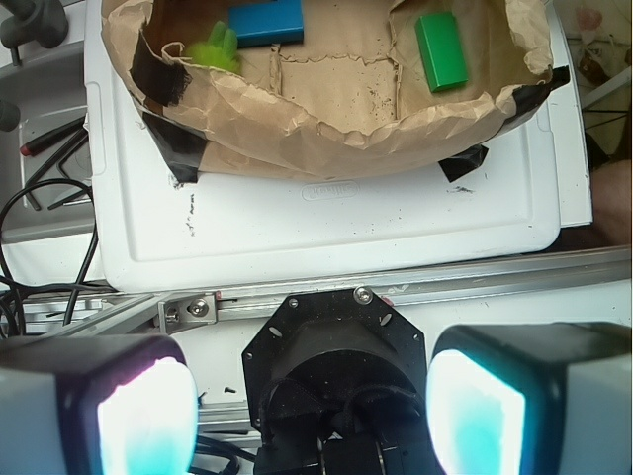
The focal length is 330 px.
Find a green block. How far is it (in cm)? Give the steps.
Location: (442, 51)
Endpoints: (420, 56), (461, 46)
Size in the image = sqrt((461 - 420)^2 + (56 - 46)^2) = 42 px
Real size ≈ 3.6 cm
Distance from the camera = focal length * real size / size in the image = 330 * 3.6 / 42 = 28.3 cm
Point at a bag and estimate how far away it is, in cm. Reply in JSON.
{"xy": [326, 140], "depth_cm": 16.5}
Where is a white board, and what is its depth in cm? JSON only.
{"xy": [326, 224], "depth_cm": 29.1}
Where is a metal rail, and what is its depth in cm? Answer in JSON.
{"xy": [396, 293], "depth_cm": 28.8}
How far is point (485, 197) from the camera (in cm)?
29.3
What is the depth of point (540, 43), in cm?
17.6
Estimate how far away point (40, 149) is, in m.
0.316
